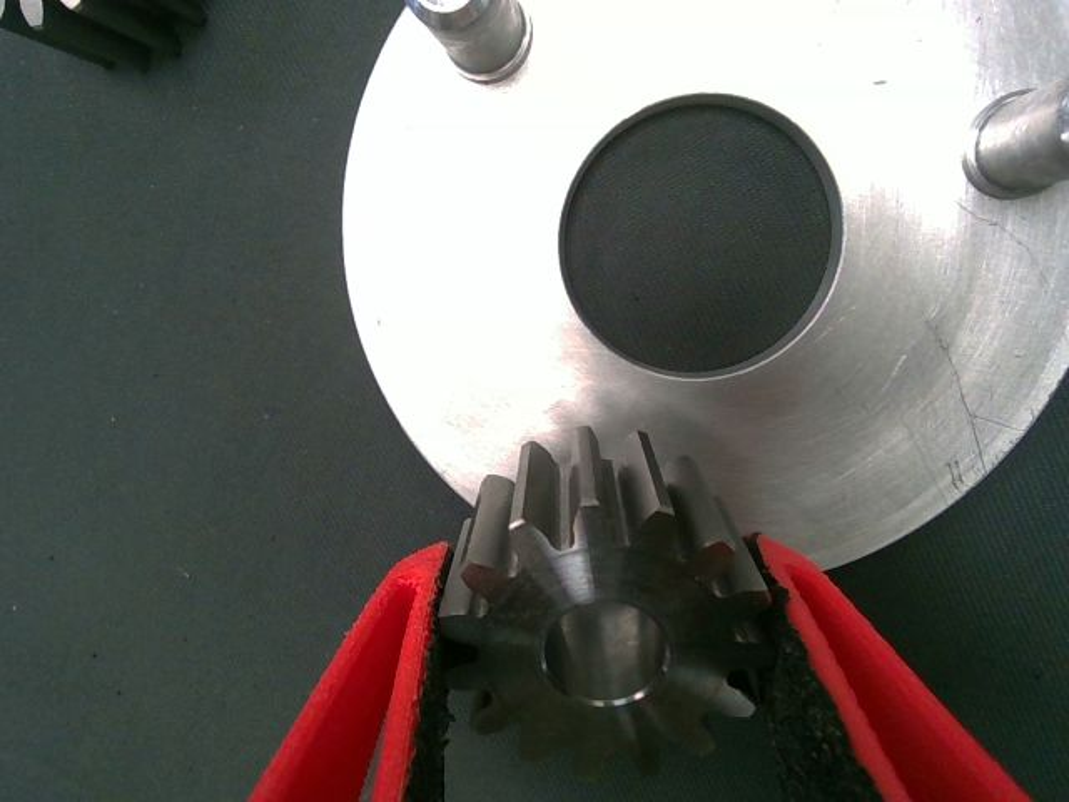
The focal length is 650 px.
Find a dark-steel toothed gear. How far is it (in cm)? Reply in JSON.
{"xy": [607, 592], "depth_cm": 7.7}
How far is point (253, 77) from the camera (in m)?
0.128
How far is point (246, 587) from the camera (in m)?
0.151
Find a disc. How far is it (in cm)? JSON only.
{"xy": [841, 438], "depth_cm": 12.0}
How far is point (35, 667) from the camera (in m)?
0.165
